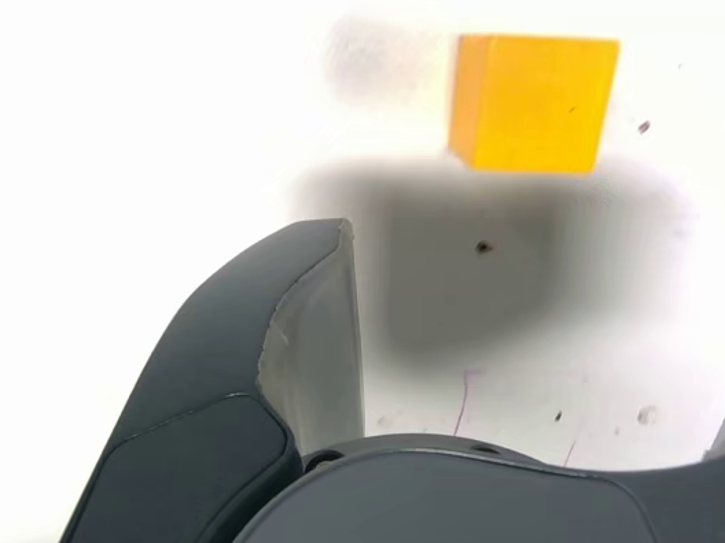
- sensor-to-yellow cube located at column 536, row 103 distance: 16.6 cm
- closest between point column 441, row 466 and point column 429, row 339: point column 441, row 466
- point column 429, row 291 depth: 23.5 cm
